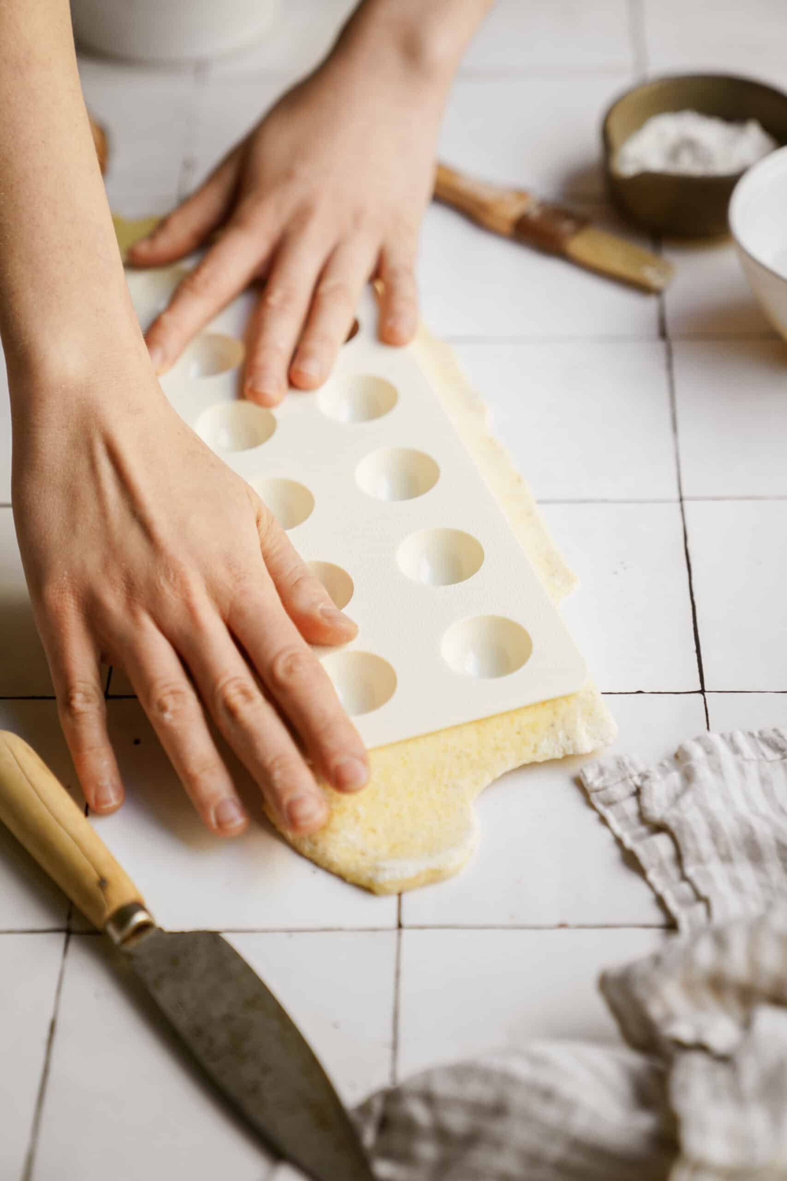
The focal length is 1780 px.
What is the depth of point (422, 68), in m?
0.798
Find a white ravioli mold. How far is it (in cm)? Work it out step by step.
Pixel: (382, 527)
Opposite edges: (180, 265), (517, 707)
Apparent size = sqrt((517 - 180)**2 + (707 - 265)**2) = 556 px
Real size ~ 21.0 cm
Depth = focal length * real size / apparent size = 1780 * 21.0 / 556 = 67.2 cm
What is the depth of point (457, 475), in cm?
68.5
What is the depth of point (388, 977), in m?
0.584
